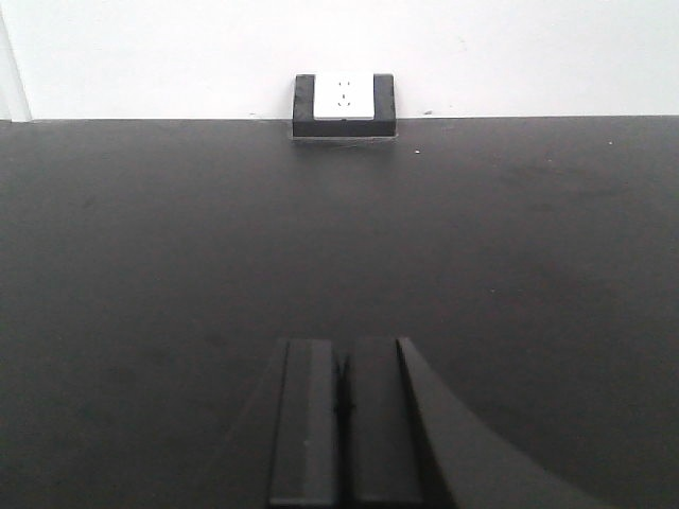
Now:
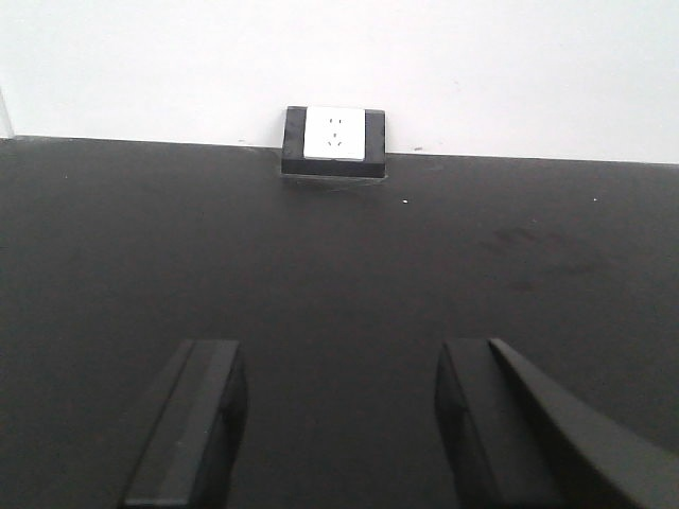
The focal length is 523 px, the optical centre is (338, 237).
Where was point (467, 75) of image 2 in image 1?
[472, 33]
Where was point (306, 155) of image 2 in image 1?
[316, 116]
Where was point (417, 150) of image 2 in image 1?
[427, 114]
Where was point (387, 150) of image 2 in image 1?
[397, 112]
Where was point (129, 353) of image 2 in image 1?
[146, 270]
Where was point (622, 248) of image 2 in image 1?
[641, 178]
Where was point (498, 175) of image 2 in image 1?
[509, 130]
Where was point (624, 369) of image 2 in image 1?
[653, 267]
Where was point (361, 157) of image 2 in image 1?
[371, 115]
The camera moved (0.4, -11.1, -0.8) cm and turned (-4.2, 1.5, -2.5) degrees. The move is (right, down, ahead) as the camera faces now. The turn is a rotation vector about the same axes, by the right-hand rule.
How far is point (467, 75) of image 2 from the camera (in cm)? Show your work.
Match in image 1: (472, 33)
Lens distortion: small
With the camera's turn undone = (472, 33) rotated by (4.2, -1.5, 2.5) degrees = (471, -5)
Disparity in y = -5 − 75 = -80 px
Pixels from centre = -5 − 237 = -242 px
Depth = (focal length × move down − pixels from centre × move ahead) / disparity = (523 × (-11.1) − (-242) × (-0.8)) / (-80) = (-5805.3 − 193.6) / (-80) = -5998.9 / (-80) = 75.0 cm
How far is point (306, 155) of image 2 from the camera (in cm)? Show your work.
Match in image 1: (316, 116)
Lens distortion: small
With the camera's turn undone = (316, 116) rotated by (4.2, -1.5, 2.5) degrees = (308, 73)
Disparity in y = 73 − 155 = -82 px
Pixels from centre = 73 − 237 = -164 px
Depth = (focal length × move down − pixels from centre × move ahead) / disparity = (523 × (-11.1) − (-164) × (-0.8)) / (-82) = (-5805.3 − 131.2) / (-82) = -5936.5 / (-82) = 72.4 cm
